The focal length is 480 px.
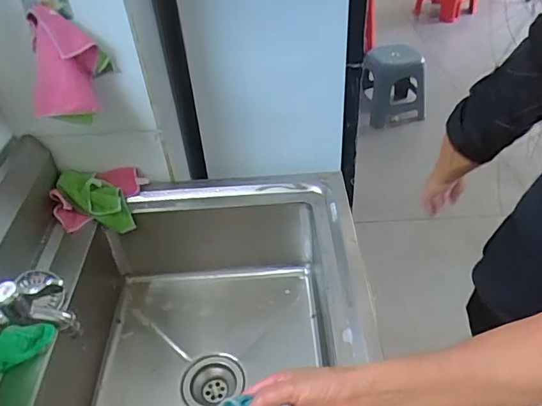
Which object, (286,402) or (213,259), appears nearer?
(286,402)

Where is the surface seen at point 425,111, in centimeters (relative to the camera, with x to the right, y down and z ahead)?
(71.7, -42.4, 220.0)

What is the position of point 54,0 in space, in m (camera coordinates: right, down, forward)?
(-0.306, -0.286, 0.670)

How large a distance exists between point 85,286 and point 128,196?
0.218 metres

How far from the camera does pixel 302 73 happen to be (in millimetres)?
1057

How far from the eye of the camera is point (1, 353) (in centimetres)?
63.1

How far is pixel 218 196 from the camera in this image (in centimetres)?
90.1

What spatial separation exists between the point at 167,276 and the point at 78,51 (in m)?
0.476

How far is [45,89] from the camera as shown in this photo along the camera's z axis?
704 mm

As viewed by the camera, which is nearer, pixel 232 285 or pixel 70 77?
pixel 70 77

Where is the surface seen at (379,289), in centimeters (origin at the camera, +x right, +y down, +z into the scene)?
(45.1, 35.8, 196.7)

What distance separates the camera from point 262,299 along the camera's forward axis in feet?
3.145

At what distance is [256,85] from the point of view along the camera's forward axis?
1021 mm

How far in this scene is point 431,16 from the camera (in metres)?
2.486

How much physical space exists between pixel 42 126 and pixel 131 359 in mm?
449

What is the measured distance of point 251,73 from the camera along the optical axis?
3.149 ft

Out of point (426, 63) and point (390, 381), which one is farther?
point (426, 63)

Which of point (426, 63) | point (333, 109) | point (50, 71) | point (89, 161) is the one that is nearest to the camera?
point (50, 71)

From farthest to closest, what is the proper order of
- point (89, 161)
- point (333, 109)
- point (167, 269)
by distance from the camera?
1. point (333, 109)
2. point (167, 269)
3. point (89, 161)

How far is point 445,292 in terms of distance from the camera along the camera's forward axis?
2037 millimetres

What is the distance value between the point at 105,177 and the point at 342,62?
59.4 centimetres

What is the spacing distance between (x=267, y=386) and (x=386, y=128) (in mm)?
1800
